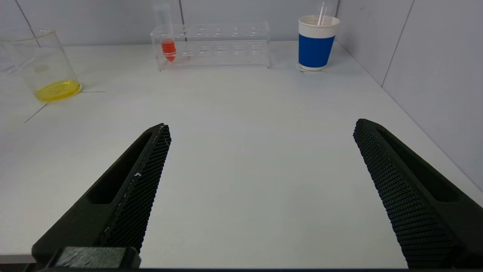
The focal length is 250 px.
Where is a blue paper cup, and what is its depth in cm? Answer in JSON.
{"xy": [316, 35], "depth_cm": 45.0}
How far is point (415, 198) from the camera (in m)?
0.08
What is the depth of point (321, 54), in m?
0.48
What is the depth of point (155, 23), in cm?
63.6
